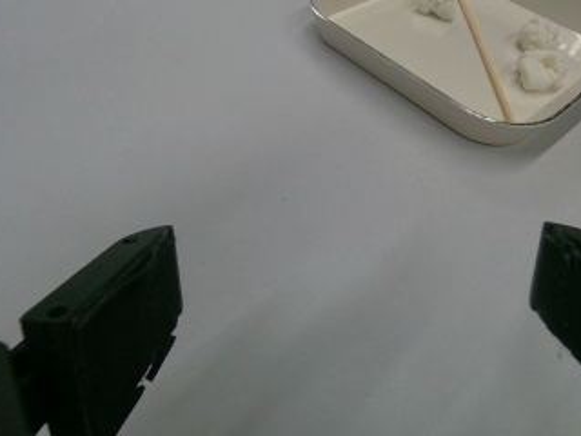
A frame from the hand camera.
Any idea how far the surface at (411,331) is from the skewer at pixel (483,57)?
approx. 17.3 cm

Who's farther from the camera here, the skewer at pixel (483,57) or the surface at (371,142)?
the skewer at pixel (483,57)

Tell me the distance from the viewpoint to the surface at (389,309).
approx. 13.4 cm

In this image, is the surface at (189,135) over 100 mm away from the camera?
yes

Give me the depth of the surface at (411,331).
approx. 12.9 cm

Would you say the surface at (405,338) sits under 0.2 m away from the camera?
yes

